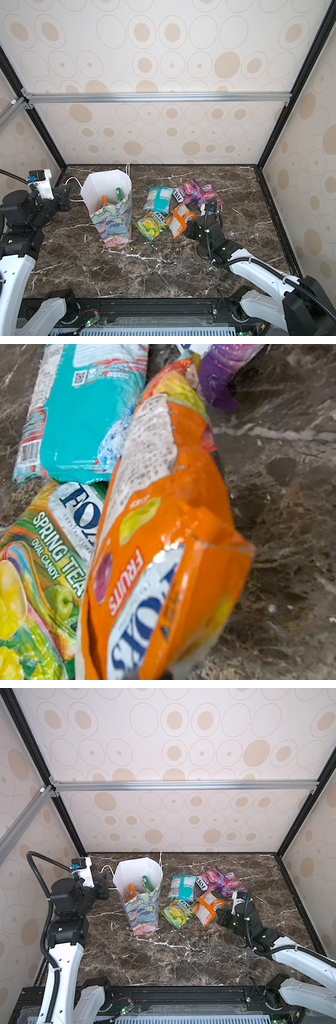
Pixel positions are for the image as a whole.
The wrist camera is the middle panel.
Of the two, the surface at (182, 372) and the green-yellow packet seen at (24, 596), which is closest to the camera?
The surface at (182, 372), I think.
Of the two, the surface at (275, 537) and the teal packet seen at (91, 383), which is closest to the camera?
The surface at (275, 537), I think.
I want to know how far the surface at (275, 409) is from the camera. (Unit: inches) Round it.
The camera is 9 in from the surface at (275, 409).
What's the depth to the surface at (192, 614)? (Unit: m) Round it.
Roughly 0.08 m.
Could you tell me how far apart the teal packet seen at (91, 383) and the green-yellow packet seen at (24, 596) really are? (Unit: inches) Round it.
It comes to 6 in.
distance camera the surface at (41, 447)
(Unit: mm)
Maybe 287 mm.
